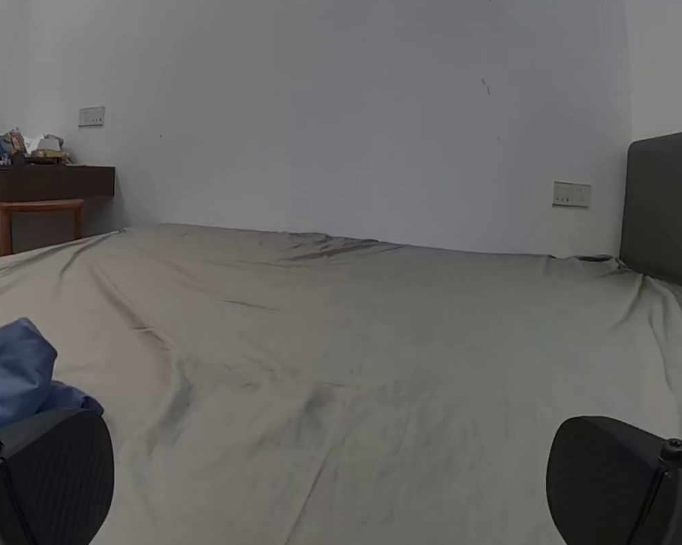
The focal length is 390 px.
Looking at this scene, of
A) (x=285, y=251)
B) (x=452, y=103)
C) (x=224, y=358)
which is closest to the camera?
(x=224, y=358)

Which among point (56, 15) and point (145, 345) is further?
point (56, 15)

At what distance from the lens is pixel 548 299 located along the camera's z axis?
835mm

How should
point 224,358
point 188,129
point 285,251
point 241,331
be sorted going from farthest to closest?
point 188,129
point 285,251
point 241,331
point 224,358

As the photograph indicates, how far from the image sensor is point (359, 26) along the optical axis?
132.9cm

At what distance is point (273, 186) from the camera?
1.509 metres

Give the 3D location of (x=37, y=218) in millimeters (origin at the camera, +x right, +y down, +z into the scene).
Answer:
(-1203, -178, 1218)

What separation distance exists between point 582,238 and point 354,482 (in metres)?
1.512

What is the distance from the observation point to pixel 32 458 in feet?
0.172

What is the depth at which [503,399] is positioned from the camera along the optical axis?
0.415m

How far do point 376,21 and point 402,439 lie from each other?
1510mm

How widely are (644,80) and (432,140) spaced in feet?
3.174

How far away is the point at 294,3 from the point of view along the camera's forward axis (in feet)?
4.373

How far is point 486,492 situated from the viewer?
0.886 ft

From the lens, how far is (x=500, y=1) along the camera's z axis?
1.233m

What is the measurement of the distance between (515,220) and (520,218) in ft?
0.076

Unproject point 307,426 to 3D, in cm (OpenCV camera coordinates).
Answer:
(-3.2, 14.9, 35.5)

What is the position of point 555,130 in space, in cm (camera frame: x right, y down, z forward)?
(86.2, -54.3, 132.5)

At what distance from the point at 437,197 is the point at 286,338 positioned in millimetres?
1063

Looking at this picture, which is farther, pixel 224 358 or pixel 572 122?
pixel 572 122

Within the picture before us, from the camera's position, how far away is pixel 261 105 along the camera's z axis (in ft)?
4.739

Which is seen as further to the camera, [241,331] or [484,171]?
[484,171]

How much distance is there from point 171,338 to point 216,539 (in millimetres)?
343
